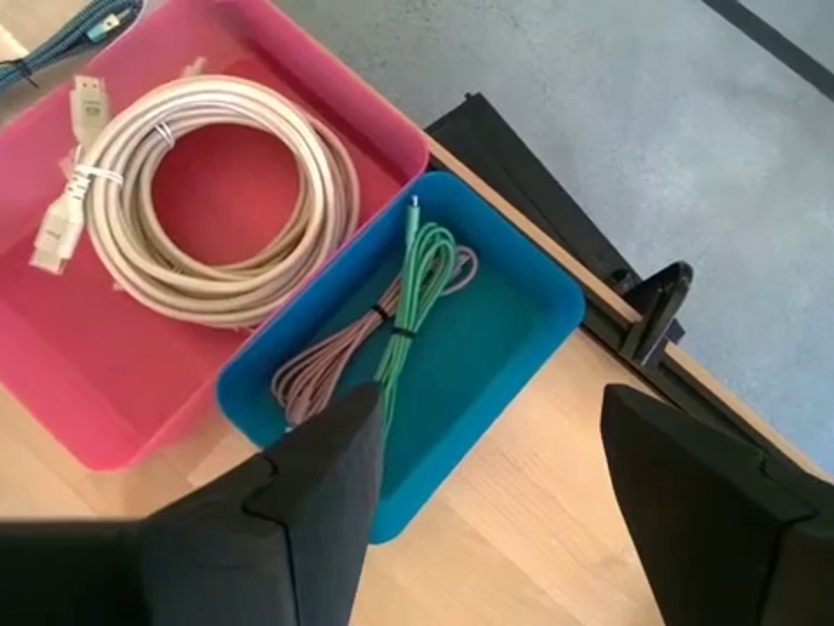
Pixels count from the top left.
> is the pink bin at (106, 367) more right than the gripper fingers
no
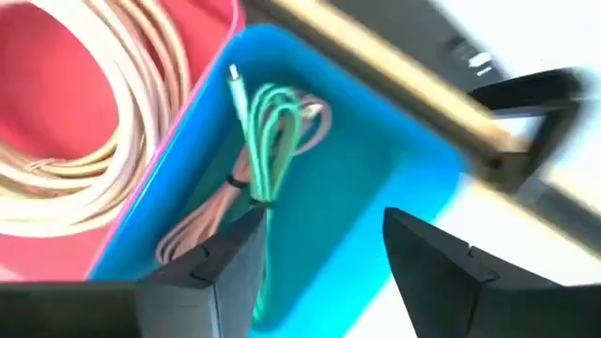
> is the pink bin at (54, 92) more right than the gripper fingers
no
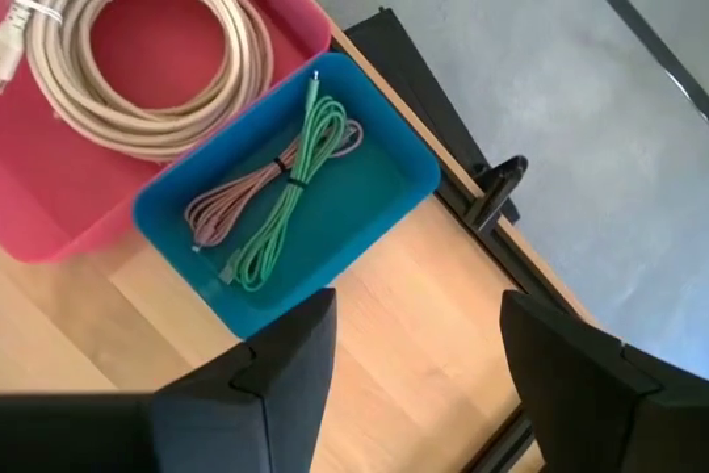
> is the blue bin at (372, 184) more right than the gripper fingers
no
